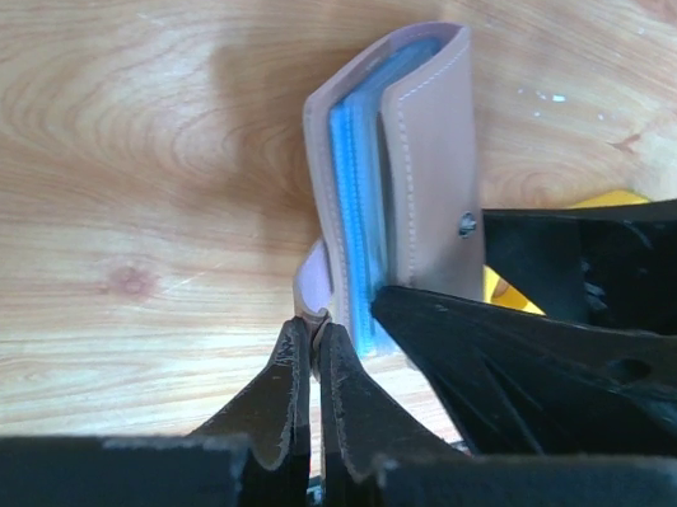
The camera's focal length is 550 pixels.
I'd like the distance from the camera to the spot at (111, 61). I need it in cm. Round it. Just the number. 14
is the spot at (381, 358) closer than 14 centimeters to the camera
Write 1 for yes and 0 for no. 0
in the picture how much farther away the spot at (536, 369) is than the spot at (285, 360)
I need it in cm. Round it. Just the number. 3
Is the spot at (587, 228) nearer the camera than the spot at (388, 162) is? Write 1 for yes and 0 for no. 0
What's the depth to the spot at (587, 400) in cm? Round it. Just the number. 13
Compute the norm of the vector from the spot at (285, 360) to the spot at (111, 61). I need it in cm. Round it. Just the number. 9
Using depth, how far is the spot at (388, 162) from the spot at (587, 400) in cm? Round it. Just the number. 8
